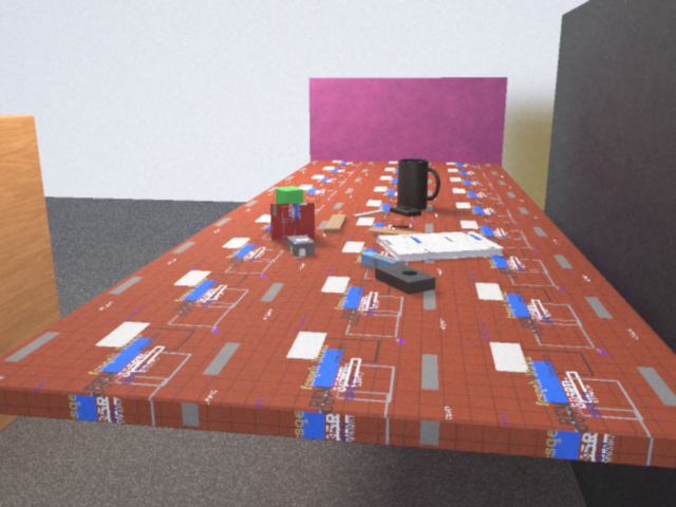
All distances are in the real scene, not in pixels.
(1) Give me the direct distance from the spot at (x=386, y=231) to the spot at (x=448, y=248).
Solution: 19.0 centimeters.
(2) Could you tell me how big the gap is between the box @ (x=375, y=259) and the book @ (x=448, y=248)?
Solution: 3.7 centimeters.
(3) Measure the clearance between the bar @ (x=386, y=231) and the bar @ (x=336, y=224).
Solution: 5.2 centimeters.
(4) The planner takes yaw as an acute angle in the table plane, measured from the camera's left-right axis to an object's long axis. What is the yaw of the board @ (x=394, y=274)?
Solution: 60 deg.
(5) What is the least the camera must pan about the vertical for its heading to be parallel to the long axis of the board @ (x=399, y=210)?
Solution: 31 deg.
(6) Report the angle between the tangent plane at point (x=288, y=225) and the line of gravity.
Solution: 0 deg.
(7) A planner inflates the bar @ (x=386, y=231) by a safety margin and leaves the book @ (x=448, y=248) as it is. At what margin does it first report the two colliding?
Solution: 1.5 centimeters.
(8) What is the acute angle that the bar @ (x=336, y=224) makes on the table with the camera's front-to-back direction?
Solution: 6 deg.
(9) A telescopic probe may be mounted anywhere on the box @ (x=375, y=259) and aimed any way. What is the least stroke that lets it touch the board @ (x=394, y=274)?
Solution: 0.6 centimeters.
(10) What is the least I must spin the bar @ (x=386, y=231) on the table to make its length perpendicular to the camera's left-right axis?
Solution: 58 deg.
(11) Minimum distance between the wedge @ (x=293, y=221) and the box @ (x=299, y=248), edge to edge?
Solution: 6.2 centimeters.
